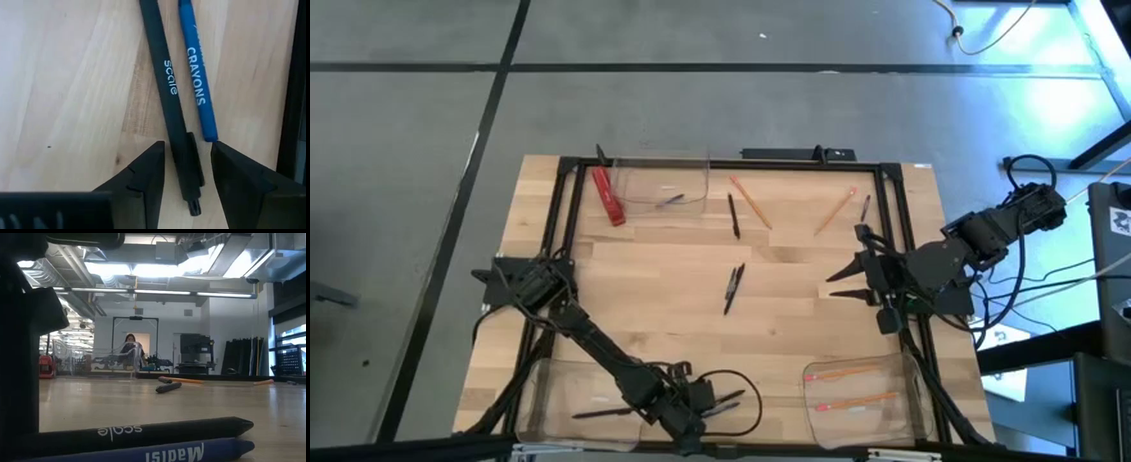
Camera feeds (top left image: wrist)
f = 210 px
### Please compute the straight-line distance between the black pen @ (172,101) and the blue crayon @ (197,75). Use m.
0.020

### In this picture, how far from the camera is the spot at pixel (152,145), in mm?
99

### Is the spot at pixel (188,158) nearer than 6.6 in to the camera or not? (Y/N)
Y

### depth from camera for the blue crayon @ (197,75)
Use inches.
4.3

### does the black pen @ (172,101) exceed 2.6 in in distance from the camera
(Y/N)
Y

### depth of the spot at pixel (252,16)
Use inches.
4.8

